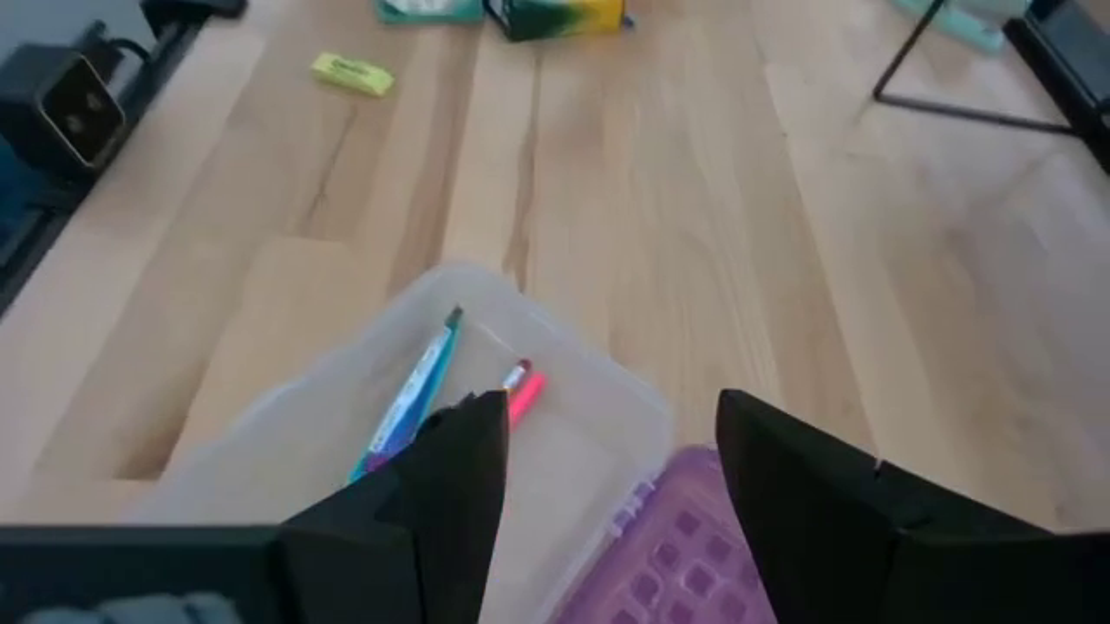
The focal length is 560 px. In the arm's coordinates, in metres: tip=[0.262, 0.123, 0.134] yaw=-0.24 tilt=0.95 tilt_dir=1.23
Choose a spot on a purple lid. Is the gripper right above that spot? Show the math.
Purple lid: at (672, 574)
Going straight down, the gripper lands at: (536, 553)
Offset right in the picture ~ 0.056 m
Offset up in the picture ~ -0.008 m
Picture right, in the arm's axes = (cos(yaw), sin(yaw)) = (cos(-0.24), sin(-0.24)) = (0.971, -0.238)
Picture up, in the arm's axes = (-sin(yaw), cos(yaw)) = (0.238, 0.971)
Move = offset right * picture right + offset up * picture up = 0.056 * (0.971, -0.238) + (-0.008) * (0.238, 0.971) = (0.052, -0.021) m
New position = tip + move = (0.262, 0.123) + (0.052, -0.021) = (0.314, 0.102) m
Distance to move = sqrt(0.052**2 + (-0.021)**2) = 0.056 m
Lined up (within 0.02 m)? 0.056 >= 0.02, so no
